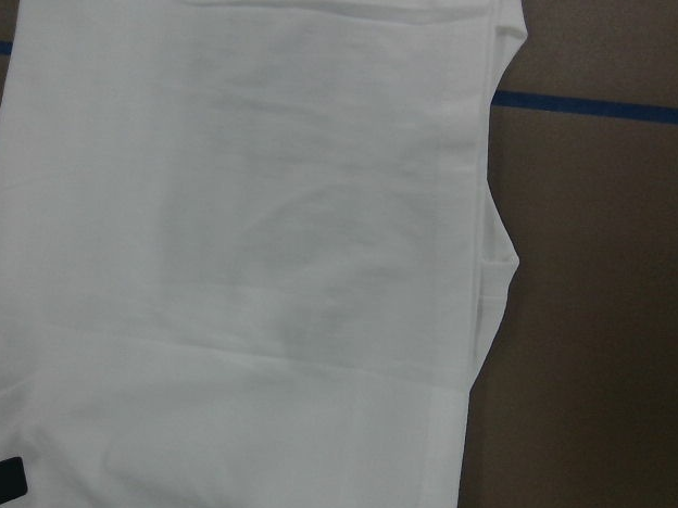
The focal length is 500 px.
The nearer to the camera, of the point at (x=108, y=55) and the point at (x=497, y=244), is the point at (x=497, y=244).
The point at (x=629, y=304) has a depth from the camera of 29.5 cm.
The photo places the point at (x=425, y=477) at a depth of 29.5 cm.
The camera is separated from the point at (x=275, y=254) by 32.1 cm.
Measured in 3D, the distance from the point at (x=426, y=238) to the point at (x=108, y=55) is 25.5 cm.
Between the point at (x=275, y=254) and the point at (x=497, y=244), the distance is 13.7 cm.
